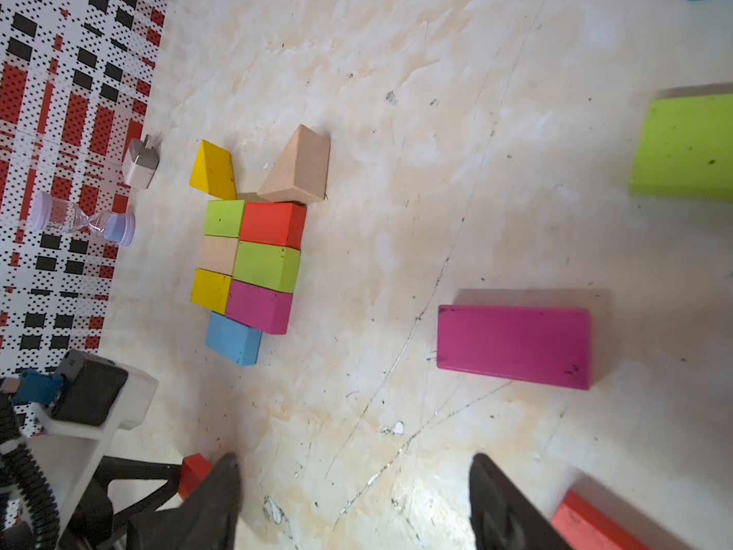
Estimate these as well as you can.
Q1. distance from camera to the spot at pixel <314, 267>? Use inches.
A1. The camera is 9.6 inches from the spot at pixel <314, 267>.

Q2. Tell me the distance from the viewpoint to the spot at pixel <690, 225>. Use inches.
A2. Roughly 5.2 inches from the viewpoint.

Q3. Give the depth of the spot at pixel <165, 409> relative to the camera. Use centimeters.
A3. Roughly 34.3 centimeters from the viewpoint.

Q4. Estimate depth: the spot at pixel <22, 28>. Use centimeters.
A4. Close to 43.2 centimeters.

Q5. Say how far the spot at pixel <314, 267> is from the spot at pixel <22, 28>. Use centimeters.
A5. It comes to 54.2 centimeters.

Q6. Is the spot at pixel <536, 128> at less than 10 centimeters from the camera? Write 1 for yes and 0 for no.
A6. 0

